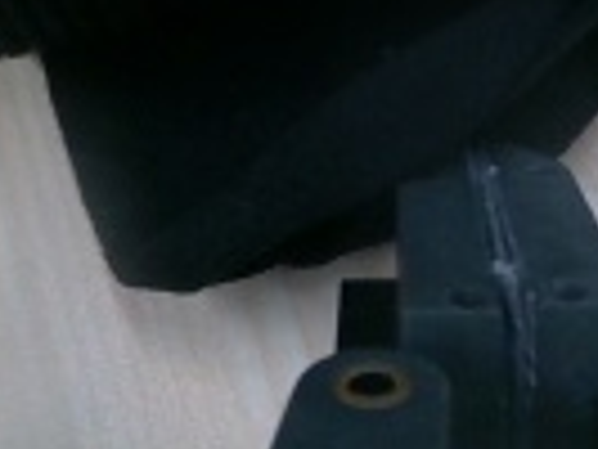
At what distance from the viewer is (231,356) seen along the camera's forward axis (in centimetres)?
11.9

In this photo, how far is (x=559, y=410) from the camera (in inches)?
2.80

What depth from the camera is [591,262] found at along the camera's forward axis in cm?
7.4

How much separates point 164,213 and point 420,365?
46mm

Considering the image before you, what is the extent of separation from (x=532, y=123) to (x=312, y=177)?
0.027 metres

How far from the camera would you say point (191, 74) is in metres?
0.107

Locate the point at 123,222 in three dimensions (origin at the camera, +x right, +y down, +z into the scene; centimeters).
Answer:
(-1.9, 0.0, 11.0)

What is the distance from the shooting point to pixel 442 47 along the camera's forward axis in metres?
0.100

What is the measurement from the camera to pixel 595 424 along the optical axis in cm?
7.1

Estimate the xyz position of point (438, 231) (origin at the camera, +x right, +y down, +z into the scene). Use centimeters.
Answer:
(1.2, 0.1, 8.1)

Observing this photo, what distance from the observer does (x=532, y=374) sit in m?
0.071

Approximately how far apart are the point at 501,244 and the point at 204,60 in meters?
0.043

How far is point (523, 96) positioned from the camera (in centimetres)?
10.2

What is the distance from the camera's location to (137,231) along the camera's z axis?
10.9cm

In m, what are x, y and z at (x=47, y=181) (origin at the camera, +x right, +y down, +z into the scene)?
(-0.034, -0.006, 0.136)
